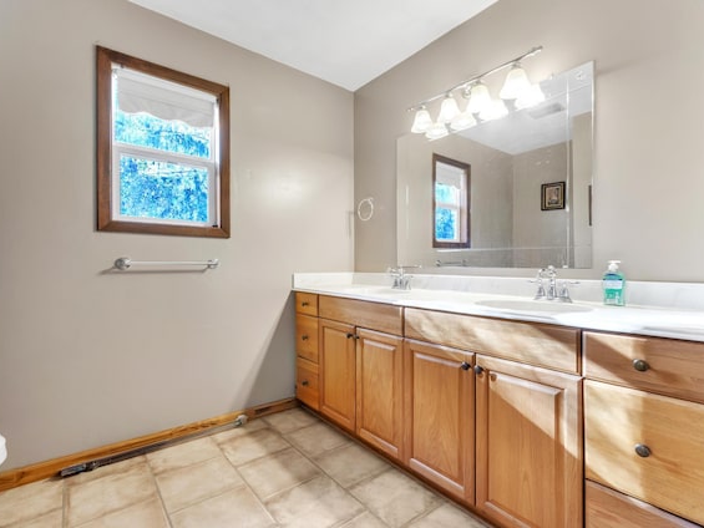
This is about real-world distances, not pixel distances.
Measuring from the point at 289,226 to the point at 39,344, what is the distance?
56.9 inches

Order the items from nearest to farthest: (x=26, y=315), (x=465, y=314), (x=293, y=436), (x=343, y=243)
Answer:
(x=465, y=314) → (x=26, y=315) → (x=293, y=436) → (x=343, y=243)

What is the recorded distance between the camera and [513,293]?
1.77m

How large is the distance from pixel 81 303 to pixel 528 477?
2097 millimetres

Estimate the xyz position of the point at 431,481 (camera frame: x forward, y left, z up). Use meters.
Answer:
(1.50, -0.34, -0.93)

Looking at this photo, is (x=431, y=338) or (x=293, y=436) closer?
(x=431, y=338)

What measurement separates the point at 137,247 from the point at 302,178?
1.13 meters

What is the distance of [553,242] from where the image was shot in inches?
65.0

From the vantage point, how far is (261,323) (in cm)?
235

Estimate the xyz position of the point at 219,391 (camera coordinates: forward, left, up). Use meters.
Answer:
(2.19, 0.81, -0.79)

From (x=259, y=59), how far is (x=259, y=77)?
0.12 m

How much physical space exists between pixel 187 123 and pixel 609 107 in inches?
86.2

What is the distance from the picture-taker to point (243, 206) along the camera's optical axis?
7.43 feet

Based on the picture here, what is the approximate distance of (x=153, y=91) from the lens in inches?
79.3

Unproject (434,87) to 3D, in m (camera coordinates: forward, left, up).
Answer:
(2.17, -0.52, 1.10)

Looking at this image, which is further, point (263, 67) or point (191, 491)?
point (263, 67)

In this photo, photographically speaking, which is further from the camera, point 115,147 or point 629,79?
point 115,147

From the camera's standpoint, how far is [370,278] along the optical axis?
2.63 m

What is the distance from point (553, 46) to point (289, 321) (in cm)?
218

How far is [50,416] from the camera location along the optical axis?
1711 mm

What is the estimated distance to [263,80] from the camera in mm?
2369

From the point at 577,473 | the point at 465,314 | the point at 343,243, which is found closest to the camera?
the point at 577,473

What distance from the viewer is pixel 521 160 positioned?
70.4 inches
